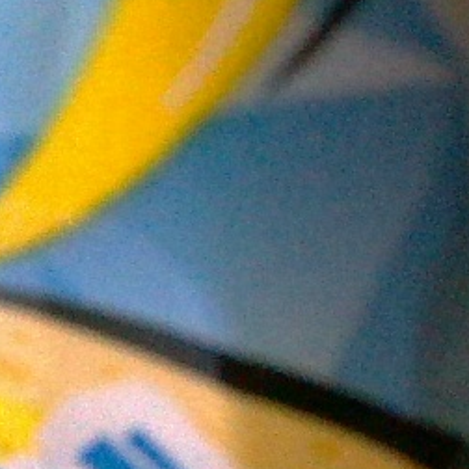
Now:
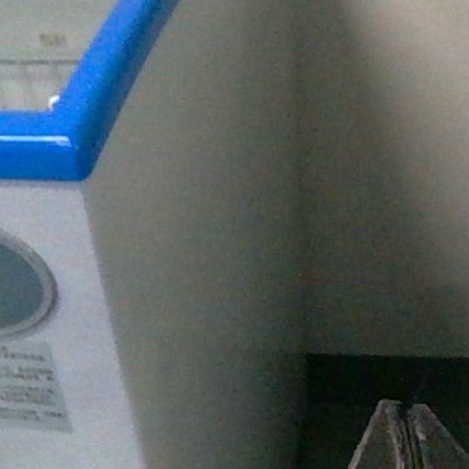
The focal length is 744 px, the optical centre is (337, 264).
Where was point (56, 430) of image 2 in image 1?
out of view
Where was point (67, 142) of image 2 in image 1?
out of view
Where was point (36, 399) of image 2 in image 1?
out of view
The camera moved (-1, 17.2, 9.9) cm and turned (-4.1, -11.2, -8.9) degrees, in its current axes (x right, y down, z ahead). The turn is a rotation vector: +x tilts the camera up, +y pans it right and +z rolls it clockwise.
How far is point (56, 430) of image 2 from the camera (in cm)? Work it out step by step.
In image 1: out of view, so can't triangulate
Depth by eye ≈ 47.4 cm
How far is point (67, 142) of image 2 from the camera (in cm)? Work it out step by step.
In image 1: out of view, so can't triangulate
Depth by eye ≈ 37.0 cm
